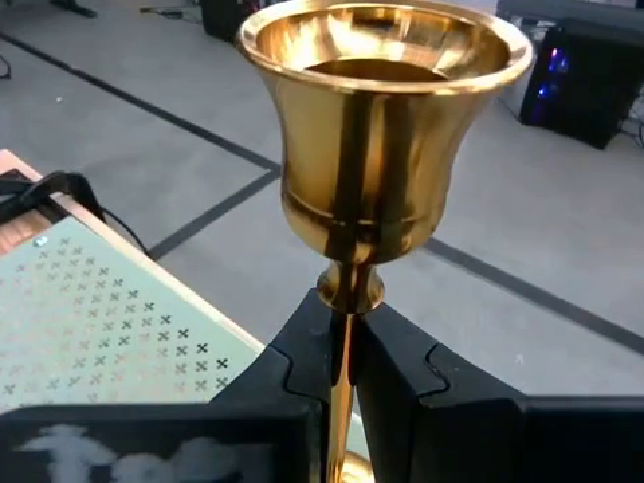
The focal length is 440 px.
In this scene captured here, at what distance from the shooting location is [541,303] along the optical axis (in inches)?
61.47

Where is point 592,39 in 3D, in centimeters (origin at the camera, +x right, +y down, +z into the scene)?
(126.1, -94.3, 205.7)

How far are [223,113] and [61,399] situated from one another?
2532 millimetres

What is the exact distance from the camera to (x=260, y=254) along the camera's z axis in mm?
1726

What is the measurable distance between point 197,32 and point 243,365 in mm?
3851

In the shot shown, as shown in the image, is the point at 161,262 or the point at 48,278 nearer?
the point at 48,278

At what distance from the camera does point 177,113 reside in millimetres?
2566

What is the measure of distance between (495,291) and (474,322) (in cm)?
17.7

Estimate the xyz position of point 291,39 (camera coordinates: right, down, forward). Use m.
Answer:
(-0.006, -0.039, 0.084)

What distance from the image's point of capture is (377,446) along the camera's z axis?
0.08m

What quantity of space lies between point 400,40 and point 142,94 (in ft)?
9.94

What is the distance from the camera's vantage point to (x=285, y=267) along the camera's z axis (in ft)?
5.49

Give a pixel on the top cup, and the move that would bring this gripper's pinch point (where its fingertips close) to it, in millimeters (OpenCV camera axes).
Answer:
(379, 108), offset (1, -37, -49)

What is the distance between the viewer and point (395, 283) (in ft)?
5.32

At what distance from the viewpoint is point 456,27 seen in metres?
0.08

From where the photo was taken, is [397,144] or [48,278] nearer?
[397,144]

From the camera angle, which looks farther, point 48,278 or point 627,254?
point 627,254

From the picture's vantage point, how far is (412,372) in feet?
0.22
